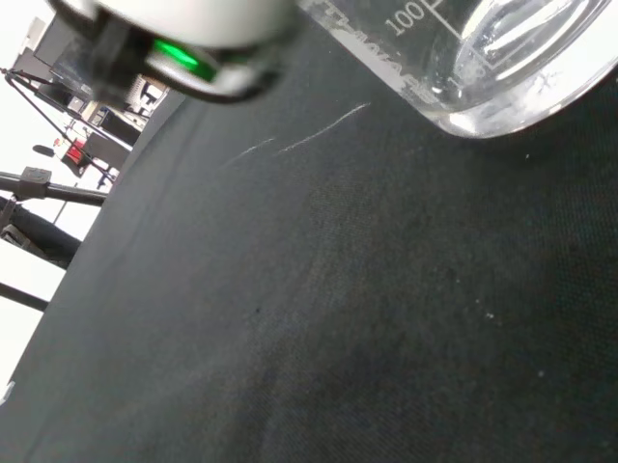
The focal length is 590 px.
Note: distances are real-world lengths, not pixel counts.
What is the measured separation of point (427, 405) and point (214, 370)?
0.333 ft

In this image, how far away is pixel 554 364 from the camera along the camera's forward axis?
0.095 metres

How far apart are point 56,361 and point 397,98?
0.334m

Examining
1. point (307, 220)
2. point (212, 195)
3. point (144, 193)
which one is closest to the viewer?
point (307, 220)

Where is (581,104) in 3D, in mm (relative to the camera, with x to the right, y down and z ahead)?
(55, -26, 121)

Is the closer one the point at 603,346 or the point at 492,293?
the point at 603,346

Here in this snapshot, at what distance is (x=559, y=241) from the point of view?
0.351ft

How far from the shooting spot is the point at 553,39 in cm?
11.7

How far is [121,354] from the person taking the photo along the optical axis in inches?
11.65

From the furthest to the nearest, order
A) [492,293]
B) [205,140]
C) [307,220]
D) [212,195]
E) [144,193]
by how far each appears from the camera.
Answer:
[144,193] > [205,140] > [212,195] > [307,220] > [492,293]

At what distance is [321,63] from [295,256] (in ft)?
0.418

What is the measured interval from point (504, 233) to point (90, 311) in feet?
1.173

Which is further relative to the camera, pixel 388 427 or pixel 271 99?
pixel 271 99

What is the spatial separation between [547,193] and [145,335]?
0.704 ft

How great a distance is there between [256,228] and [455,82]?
12.5cm

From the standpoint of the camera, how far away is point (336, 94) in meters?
0.244

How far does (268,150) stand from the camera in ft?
0.908

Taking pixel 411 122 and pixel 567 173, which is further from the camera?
pixel 411 122

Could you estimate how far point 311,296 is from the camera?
0.170 metres

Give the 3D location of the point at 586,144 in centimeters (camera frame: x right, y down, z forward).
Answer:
(5.3, -1.7, 11.4)

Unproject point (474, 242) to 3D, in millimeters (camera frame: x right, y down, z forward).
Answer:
(35, 2, 125)

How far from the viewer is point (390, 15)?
12.1 cm

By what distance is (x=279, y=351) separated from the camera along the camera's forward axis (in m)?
0.168
